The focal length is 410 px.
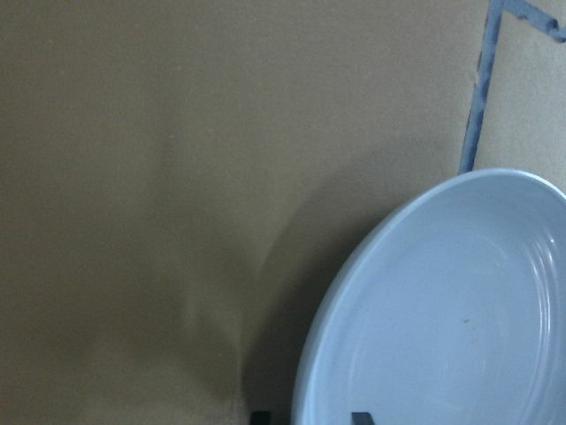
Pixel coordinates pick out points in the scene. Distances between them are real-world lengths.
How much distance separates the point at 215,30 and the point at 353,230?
0.097 m

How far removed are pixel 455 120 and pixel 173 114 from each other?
0.136 metres

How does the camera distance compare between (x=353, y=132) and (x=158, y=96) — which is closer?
(x=158, y=96)

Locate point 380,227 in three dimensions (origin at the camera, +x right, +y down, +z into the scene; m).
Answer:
(0.041, 0.006, 0.175)

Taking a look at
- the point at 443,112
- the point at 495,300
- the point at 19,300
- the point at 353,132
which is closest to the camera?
the point at 19,300

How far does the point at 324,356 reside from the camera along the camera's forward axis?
0.172m

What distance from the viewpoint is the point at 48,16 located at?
12.4 centimetres

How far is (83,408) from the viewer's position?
0.458 feet

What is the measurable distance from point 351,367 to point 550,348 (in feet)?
0.464

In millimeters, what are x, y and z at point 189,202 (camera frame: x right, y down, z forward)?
(-34, -5, 149)

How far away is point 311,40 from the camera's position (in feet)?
0.536

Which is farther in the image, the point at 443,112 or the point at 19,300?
the point at 443,112

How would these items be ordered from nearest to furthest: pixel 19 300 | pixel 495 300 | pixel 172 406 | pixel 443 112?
pixel 19 300, pixel 172 406, pixel 443 112, pixel 495 300

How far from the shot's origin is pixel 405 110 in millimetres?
187

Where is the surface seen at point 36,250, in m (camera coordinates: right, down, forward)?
(-0.078, 0.011, 0.129)

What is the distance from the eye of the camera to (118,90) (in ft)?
0.442

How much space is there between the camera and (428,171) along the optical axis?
7.74 inches

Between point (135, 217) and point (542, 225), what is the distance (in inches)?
8.03

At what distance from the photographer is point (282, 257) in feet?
0.549

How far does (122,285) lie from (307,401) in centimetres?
8.7

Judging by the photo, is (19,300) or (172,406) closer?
(19,300)

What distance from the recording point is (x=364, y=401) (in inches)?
7.37

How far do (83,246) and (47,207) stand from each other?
0.016m
